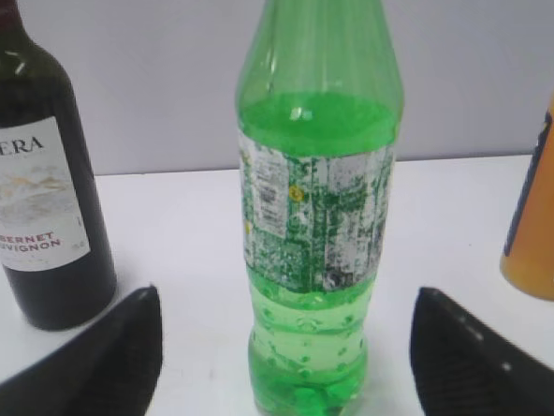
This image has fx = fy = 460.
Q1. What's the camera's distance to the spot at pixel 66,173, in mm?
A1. 253 mm

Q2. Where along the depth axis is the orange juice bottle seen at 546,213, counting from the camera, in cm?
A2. 29.7 cm

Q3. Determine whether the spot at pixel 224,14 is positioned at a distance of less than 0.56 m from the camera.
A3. yes

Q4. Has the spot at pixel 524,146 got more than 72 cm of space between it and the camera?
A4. no

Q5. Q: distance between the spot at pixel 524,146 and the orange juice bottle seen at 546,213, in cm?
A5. 24.8 cm

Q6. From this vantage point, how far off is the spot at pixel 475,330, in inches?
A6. 3.7 in

